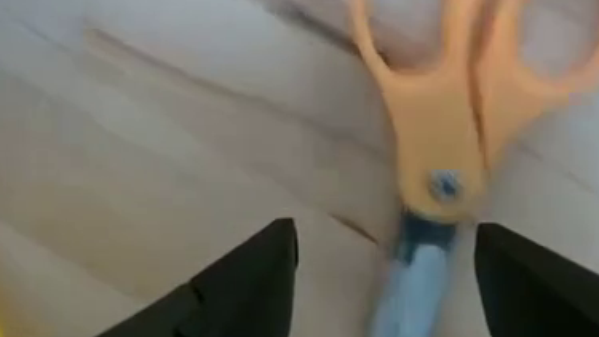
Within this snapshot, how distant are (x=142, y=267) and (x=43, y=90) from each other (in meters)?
0.048

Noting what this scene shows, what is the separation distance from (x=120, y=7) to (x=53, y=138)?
0.116ft

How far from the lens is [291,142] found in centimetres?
12.0

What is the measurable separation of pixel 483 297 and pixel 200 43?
0.266ft

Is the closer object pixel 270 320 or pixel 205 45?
pixel 270 320

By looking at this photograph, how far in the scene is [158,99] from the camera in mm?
122

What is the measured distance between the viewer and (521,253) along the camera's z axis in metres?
0.084

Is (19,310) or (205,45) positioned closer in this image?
(205,45)

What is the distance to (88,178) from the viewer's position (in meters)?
0.129

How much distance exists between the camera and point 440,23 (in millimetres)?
109

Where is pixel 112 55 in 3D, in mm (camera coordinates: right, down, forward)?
(-43, -26, 121)

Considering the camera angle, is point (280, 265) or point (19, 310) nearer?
point (280, 265)

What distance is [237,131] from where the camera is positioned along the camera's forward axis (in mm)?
122

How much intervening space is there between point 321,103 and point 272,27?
0.065 feet

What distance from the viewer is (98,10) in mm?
119

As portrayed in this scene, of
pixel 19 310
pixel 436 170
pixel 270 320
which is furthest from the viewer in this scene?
pixel 19 310

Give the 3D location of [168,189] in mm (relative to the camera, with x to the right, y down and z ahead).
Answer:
(-31, 5, 127)

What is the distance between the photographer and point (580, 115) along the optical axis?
111mm

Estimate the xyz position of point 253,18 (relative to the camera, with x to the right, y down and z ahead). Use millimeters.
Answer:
(-10, -33, 115)

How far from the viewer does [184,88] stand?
121 millimetres

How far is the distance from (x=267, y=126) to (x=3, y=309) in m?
0.085

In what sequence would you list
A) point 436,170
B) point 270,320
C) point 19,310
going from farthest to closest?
point 19,310
point 436,170
point 270,320
